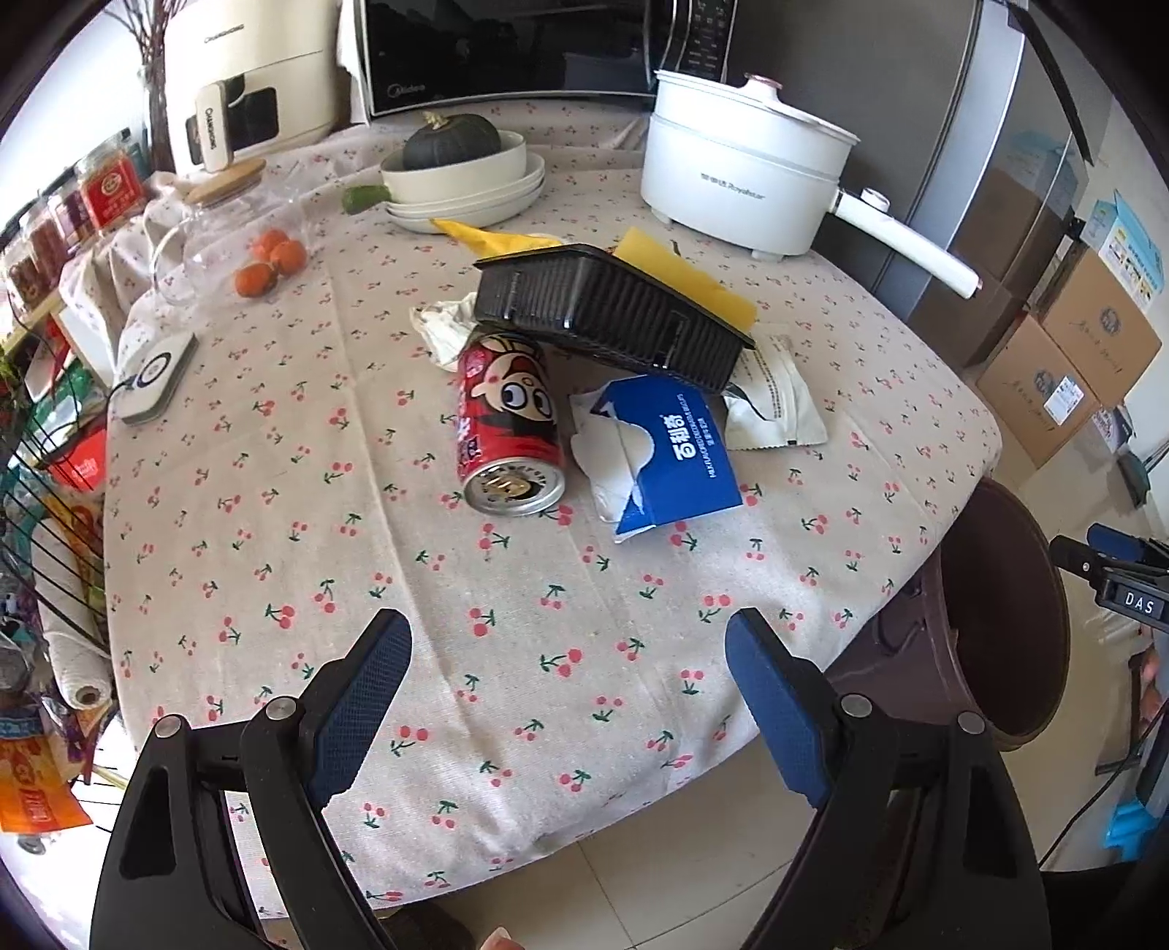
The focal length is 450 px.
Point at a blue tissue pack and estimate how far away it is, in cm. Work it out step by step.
Pixel: (661, 454)
Opposite edges: (584, 472), (719, 428)
Apparent size = sqrt((719 - 584)^2 + (472 - 428)^2) = 142 px
Actual size ≈ 7.5 cm
Depth = focal length * actual size / apparent size = 450 * 7.5 / 142 = 23.8 cm
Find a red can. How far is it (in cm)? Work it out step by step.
Pixel: (507, 420)
Opposite edges: (457, 421), (557, 421)
Apparent size = 557 - 457 = 100 px
Actual size ≈ 4.6 cm
Depth = focal length * actual size / apparent size = 450 * 4.6 / 100 = 20.7 cm
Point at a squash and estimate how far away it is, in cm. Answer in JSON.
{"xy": [452, 142], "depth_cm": 31.5}
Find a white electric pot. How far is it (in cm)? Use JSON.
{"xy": [739, 175], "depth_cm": 32.5}
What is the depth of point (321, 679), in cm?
7.6
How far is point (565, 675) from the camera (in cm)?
18.4
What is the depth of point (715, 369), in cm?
19.7
